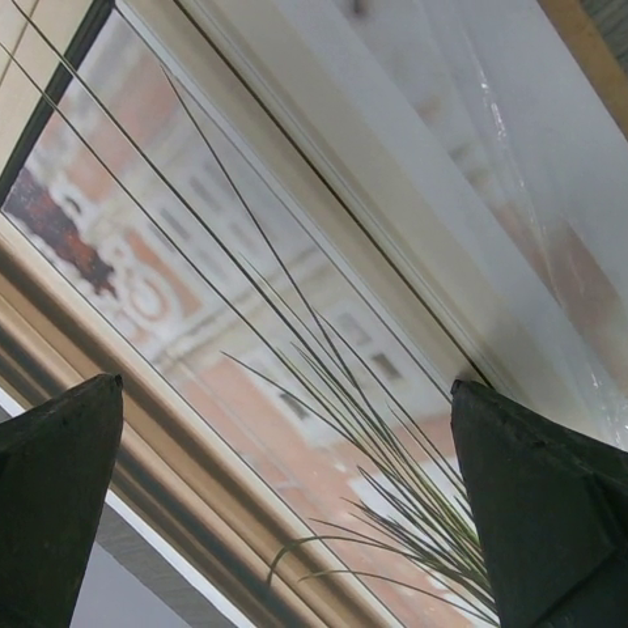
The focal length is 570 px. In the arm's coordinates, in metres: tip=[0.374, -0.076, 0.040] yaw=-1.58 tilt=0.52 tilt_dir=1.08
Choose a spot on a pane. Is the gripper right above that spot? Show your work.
Pane: at (160, 291)
Where the gripper would land: (323, 336)
Offset right in the image ~ -0.058 m
Offset up in the image ~ -0.001 m
Image right, in the arm's axes = (cos(yaw), sin(yaw)) = (cos(-1.58), sin(-1.58)) = (-0.009, -1.000)
Image up, in the arm's axes = (-sin(yaw), cos(yaw)) = (1.000, -0.009)
Move = offset right * image right + offset up * image up = -0.058 * (-0.009, -1.000) + (-0.001) * (1.000, -0.009) = (0.000, 0.058) m
New position = tip + move = (0.374, -0.076) + (0.000, 0.058) = (0.374, -0.018) m
Length of the move = sqrt(0.000**2 + 0.058**2) = 0.058 m
Lined up (within 0.02 m)? 0.058 >= 0.02, so no
